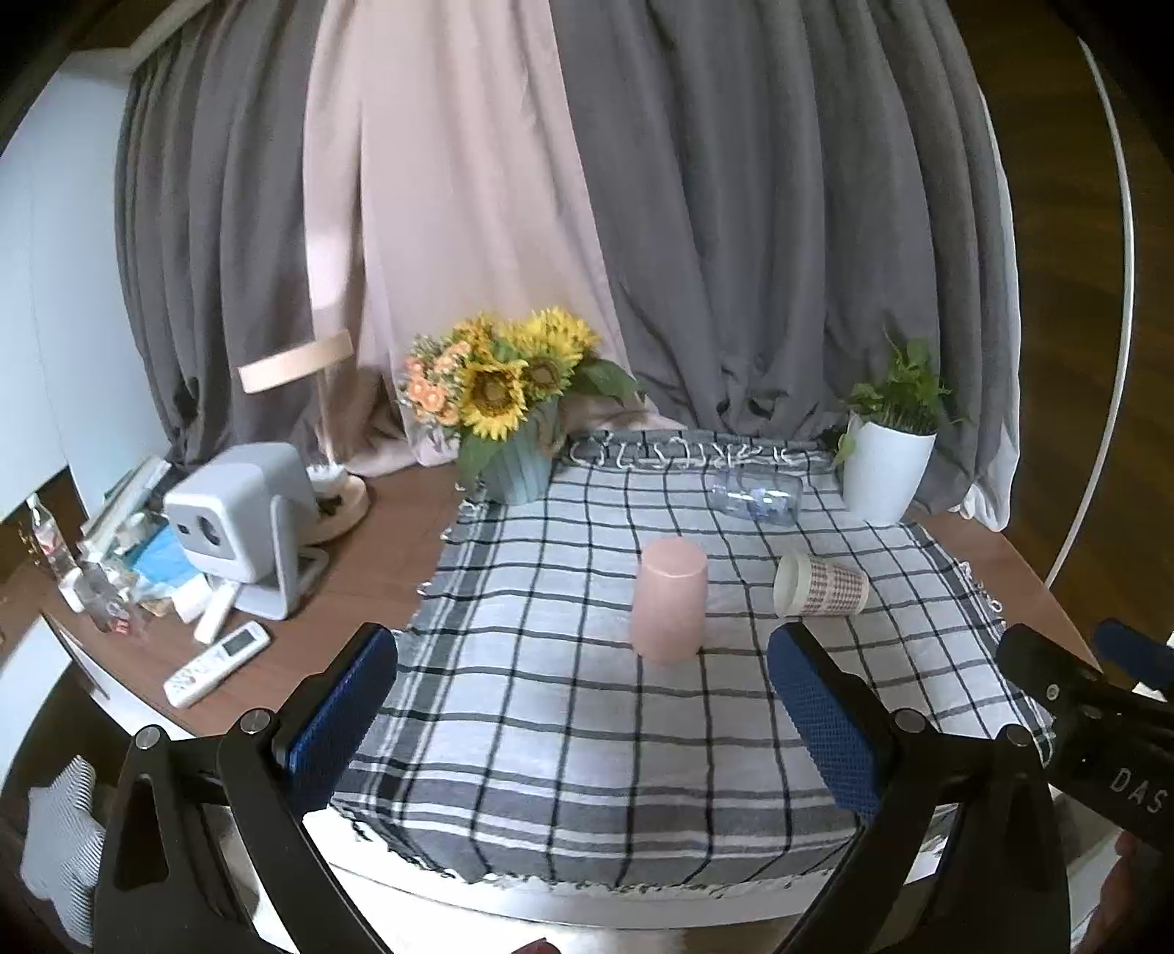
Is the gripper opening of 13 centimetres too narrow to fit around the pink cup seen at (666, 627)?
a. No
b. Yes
a.
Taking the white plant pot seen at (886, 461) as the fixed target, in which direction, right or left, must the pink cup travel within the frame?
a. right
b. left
a.
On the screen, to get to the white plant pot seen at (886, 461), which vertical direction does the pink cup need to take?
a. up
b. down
a.
